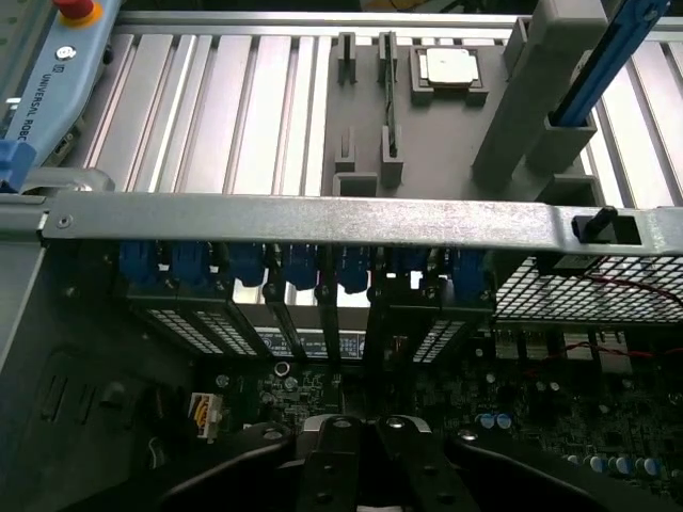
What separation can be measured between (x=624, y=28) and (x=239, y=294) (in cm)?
26.0

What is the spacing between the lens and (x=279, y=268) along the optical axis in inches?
6.35

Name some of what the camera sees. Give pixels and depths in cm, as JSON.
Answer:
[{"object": "gpu", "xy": [368, 352], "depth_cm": 22.5}]

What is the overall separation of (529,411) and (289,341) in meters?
0.146

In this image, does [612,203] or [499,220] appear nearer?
[499,220]

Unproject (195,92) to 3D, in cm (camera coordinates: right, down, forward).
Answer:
(-13.2, -15.4, 38.2)

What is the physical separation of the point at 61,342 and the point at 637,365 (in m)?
0.298

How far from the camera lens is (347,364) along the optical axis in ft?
0.842

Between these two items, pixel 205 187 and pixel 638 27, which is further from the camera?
pixel 205 187

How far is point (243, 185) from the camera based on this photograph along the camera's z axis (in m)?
0.339

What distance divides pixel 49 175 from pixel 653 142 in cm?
43.4

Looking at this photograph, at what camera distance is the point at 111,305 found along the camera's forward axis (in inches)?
6.49

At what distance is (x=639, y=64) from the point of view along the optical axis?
39.2 centimetres

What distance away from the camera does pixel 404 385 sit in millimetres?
251

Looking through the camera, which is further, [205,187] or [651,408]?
[205,187]

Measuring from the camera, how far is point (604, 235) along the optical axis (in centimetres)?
12.4

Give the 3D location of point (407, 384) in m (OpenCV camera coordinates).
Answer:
(0.040, 0.074, 0.251)

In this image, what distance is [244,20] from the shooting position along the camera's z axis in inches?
16.71
